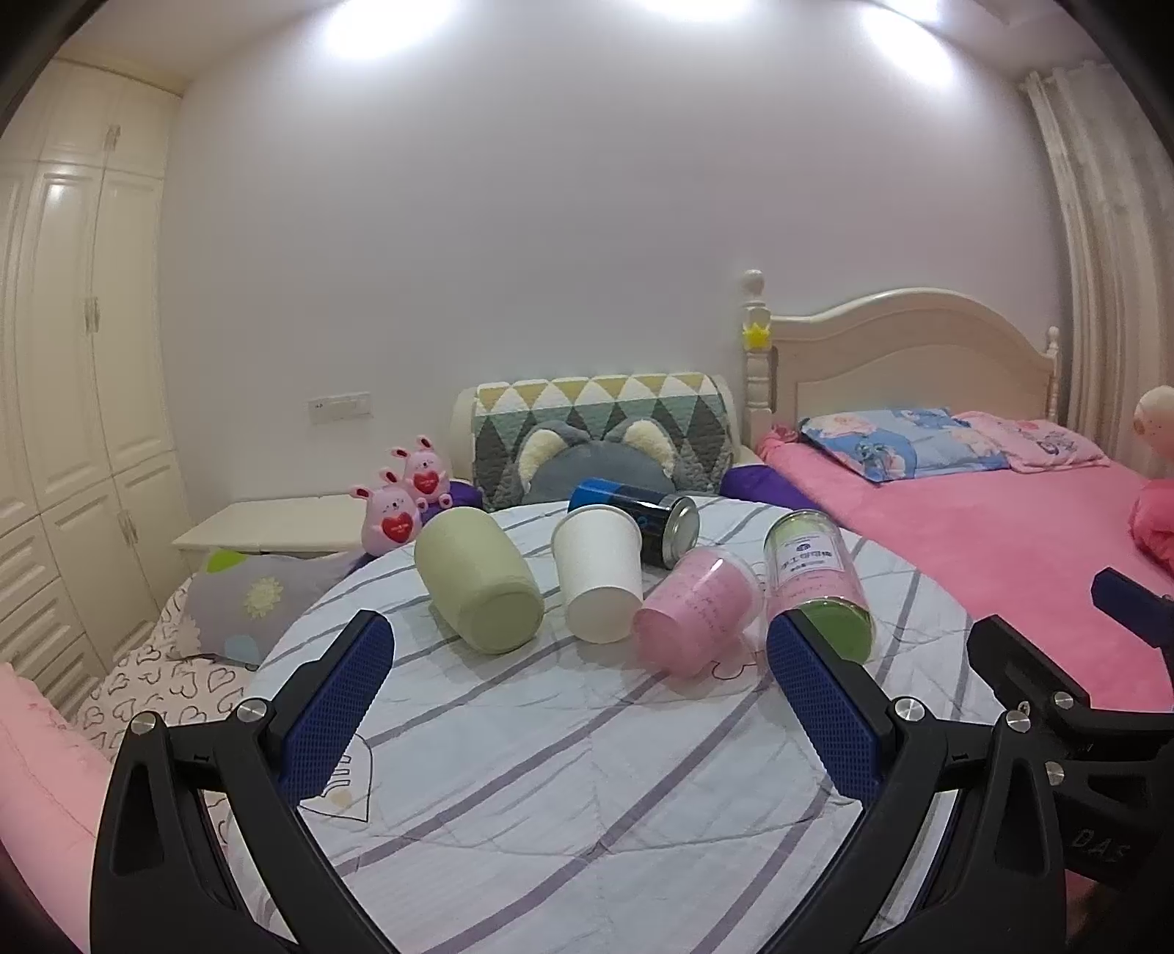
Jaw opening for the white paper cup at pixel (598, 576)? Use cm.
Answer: Approximately 5.9 centimeters.
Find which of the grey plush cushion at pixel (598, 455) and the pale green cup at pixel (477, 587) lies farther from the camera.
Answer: The grey plush cushion.
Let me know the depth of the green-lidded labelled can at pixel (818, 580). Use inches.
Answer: Approximately 9.1 inches.
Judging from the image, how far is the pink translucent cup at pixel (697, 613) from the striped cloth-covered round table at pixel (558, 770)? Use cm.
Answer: Approximately 11.8 centimeters.
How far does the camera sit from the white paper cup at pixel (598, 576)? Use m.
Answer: Approximately 0.289 meters.
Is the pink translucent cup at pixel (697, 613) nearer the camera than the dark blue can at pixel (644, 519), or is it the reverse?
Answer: The pink translucent cup.
